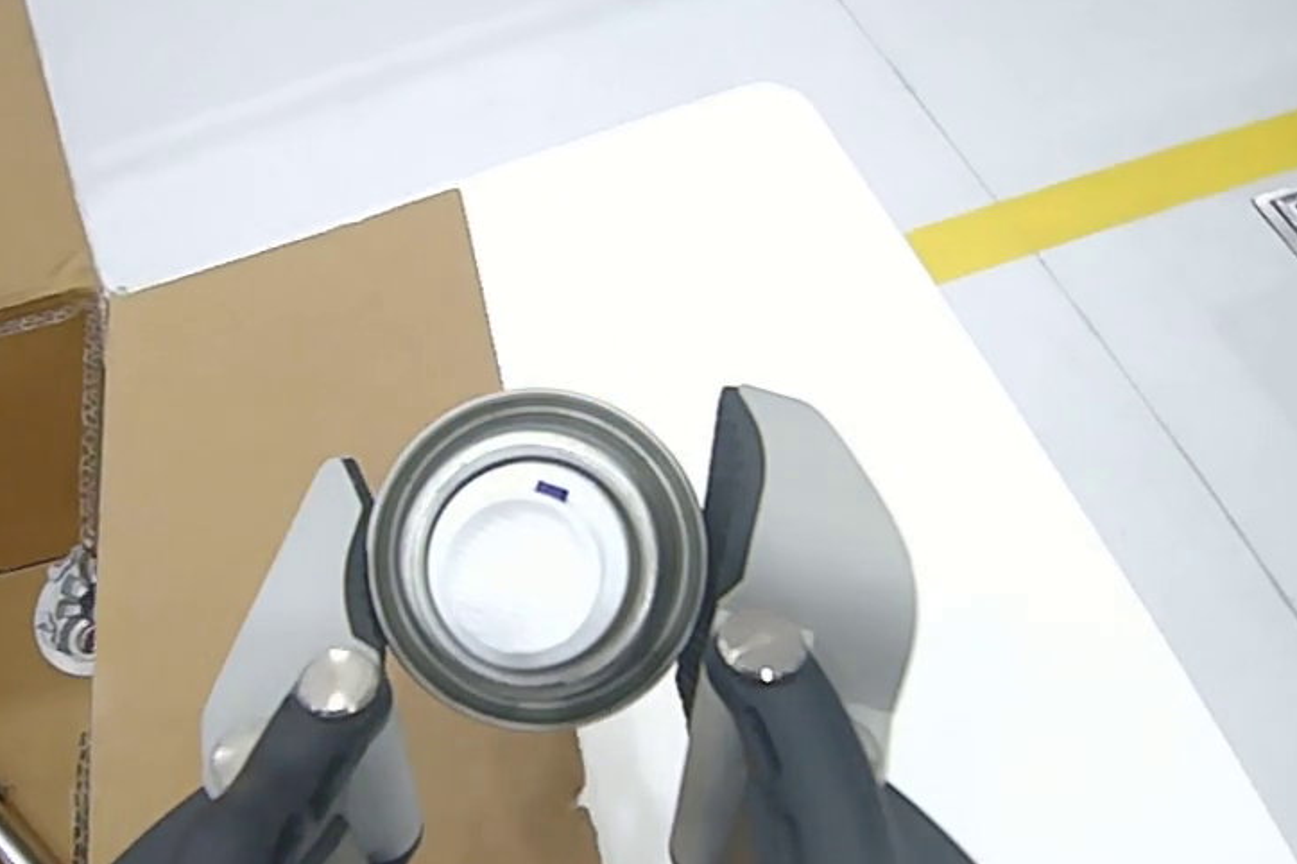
How broad is the round metal can near (538, 556)? Approximately 39 millimetres.
